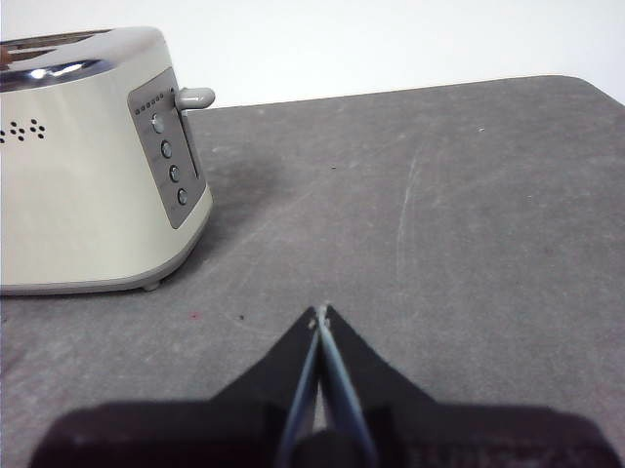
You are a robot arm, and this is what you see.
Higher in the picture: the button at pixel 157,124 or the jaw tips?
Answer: the button at pixel 157,124
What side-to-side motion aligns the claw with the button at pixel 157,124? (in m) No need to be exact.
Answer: left: 0.12 meters
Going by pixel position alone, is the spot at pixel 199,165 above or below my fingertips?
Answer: above
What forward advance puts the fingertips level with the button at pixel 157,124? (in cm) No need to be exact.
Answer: 23 centimeters
